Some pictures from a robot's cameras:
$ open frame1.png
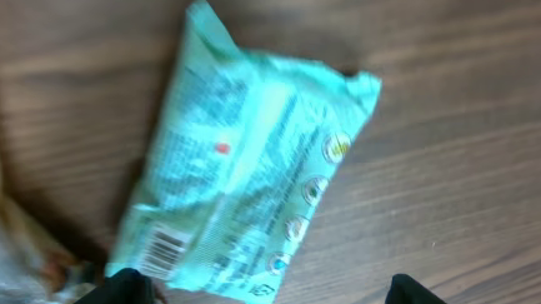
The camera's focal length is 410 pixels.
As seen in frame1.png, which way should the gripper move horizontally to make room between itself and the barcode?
right
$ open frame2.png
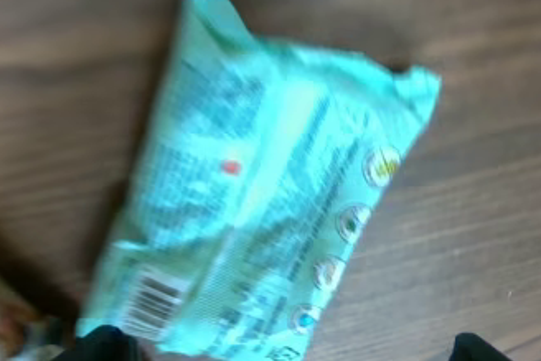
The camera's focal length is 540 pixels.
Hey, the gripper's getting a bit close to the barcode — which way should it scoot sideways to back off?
right
